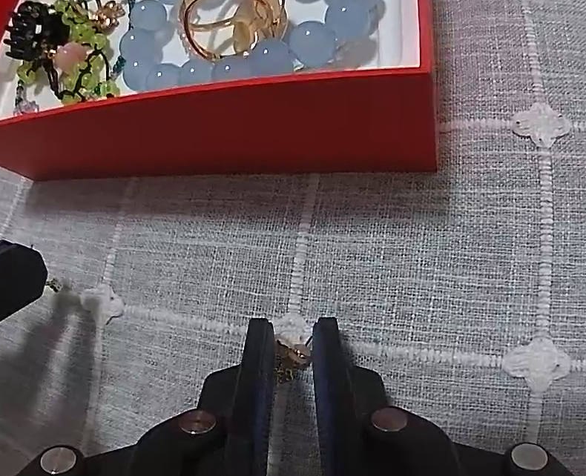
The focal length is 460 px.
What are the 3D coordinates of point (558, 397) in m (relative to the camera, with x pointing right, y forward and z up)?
(0.070, 0.101, -0.043)

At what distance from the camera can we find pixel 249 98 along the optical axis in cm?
9.9

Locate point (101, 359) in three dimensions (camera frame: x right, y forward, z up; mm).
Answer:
(-69, 150, -44)

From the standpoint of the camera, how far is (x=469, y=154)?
0.127m

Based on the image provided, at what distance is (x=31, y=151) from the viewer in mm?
145

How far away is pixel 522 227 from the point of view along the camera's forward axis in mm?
116

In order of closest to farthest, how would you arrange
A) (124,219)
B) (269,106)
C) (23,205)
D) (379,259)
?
(269,106)
(379,259)
(124,219)
(23,205)

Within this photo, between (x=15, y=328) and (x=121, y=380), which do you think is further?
(x=15, y=328)

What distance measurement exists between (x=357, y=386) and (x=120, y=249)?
10.5 centimetres

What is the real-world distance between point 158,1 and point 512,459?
15.4 centimetres

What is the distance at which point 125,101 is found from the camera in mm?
104

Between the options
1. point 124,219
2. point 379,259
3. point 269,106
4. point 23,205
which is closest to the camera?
point 269,106

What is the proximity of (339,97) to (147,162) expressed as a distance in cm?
8.1

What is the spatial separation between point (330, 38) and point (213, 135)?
0.041m

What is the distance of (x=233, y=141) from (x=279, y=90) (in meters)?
0.034

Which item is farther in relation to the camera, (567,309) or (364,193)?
(364,193)

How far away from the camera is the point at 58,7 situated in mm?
146

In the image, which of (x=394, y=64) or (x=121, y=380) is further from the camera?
(x=121, y=380)

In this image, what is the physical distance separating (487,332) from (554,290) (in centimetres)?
2.2

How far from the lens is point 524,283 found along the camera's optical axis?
112mm

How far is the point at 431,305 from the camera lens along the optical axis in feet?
0.395

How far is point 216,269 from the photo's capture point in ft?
0.474

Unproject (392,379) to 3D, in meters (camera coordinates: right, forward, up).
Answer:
(0.027, 0.118, -0.039)
